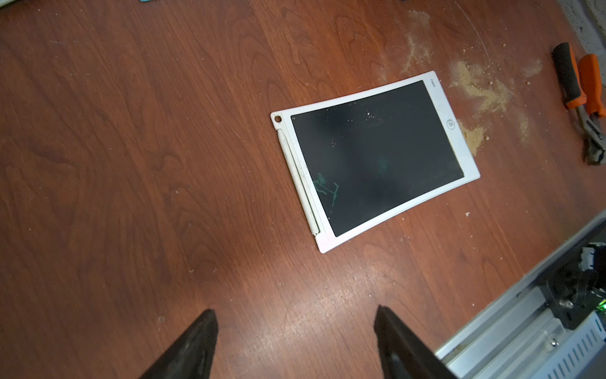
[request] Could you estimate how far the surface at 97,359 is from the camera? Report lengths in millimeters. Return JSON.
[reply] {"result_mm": 180}
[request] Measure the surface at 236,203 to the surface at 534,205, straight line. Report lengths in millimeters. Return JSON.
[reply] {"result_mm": 416}
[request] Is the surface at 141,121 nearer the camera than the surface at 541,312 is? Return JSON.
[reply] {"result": true}
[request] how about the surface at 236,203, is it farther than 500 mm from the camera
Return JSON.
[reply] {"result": false}
